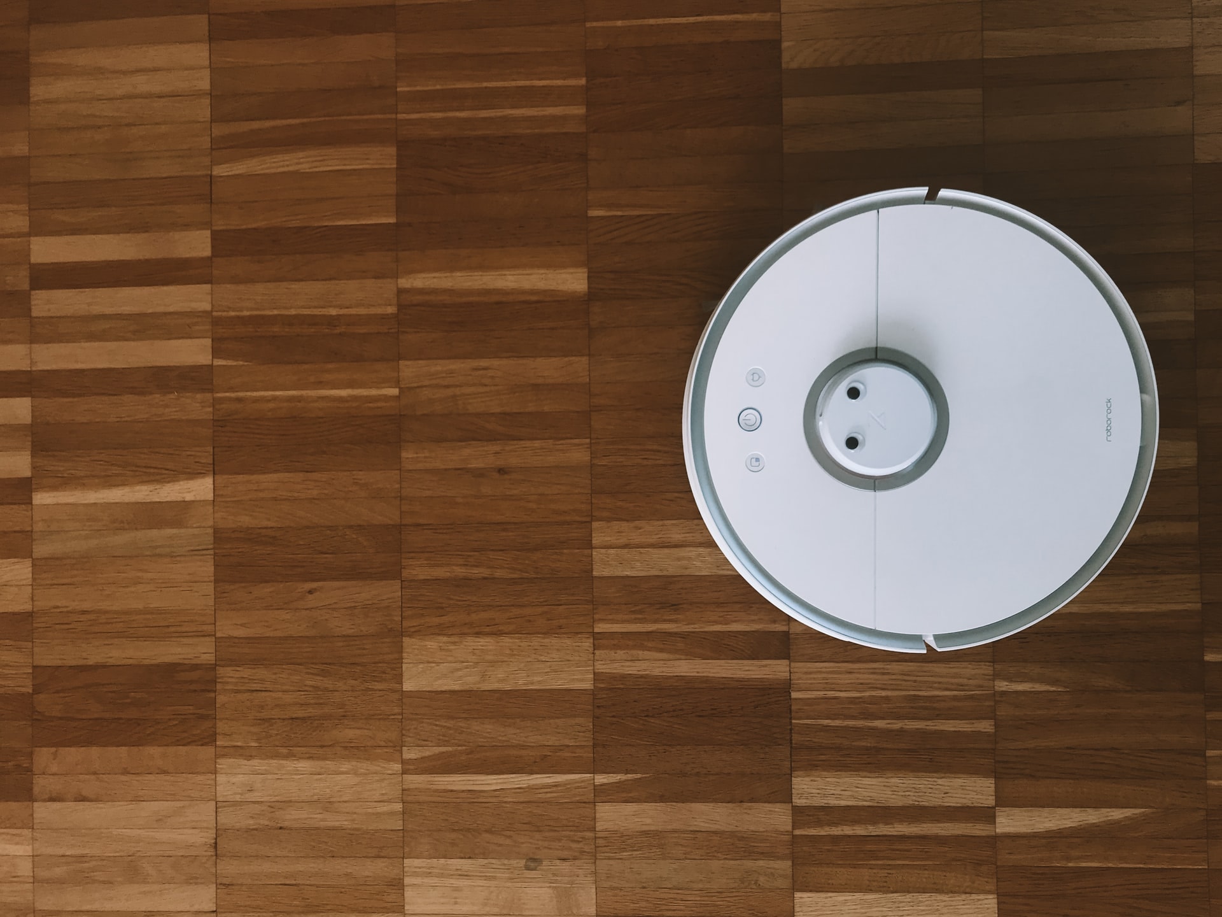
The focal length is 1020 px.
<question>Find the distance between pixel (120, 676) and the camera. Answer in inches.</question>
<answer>approx. 38.1 in</answer>
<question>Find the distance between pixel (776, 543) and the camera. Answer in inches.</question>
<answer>approx. 30.3 in</answer>
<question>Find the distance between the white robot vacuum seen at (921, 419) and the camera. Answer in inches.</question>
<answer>approx. 29.1 in</answer>
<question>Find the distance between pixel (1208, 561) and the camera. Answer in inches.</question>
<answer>approx. 35.5 in</answer>
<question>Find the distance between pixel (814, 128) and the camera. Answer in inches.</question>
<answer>approx. 36.2 in</answer>
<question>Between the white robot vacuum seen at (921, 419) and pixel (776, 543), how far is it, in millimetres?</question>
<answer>approx. 140 mm</answer>
